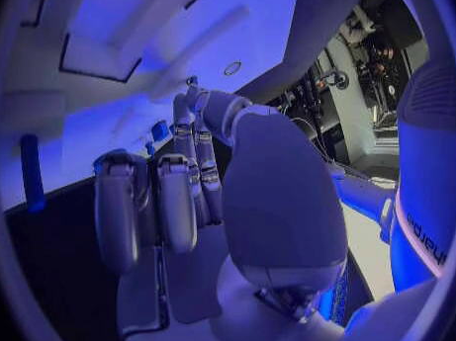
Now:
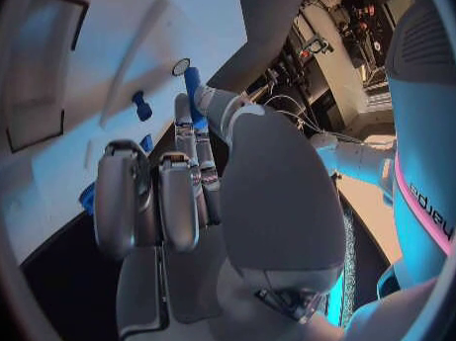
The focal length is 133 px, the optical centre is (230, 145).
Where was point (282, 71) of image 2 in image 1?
[300, 96]
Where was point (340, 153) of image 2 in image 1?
[346, 185]
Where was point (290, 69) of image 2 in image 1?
[308, 95]
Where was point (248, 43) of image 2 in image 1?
[282, 64]
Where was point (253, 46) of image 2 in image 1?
[283, 68]
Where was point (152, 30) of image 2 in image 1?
[226, 25]
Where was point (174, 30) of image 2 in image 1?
[239, 32]
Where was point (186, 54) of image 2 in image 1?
[237, 57]
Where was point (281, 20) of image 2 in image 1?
[311, 49]
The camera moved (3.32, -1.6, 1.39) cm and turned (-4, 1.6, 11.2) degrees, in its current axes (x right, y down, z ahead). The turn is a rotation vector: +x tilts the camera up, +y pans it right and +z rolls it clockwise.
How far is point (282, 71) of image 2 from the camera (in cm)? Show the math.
Same point in image 1: (300, 96)
Lens distortion: too large to triangulate
Estimated depth: about 56.6 cm
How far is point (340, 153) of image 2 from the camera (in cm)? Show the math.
Same point in image 1: (346, 185)
Lens distortion: too large to triangulate
Estimated depth: about 35.0 cm
